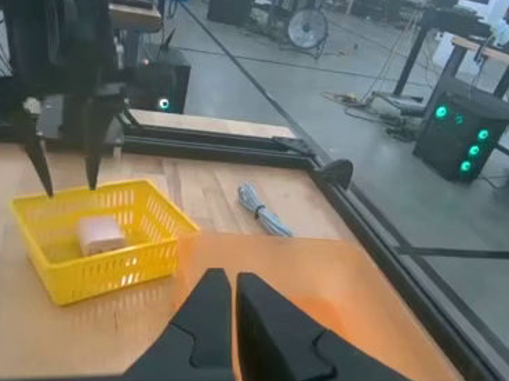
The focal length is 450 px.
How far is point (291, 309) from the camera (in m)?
0.09
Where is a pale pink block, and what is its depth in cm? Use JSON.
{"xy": [101, 232], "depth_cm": 44.8}
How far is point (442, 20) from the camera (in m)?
3.63
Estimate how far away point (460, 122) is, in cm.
329.6
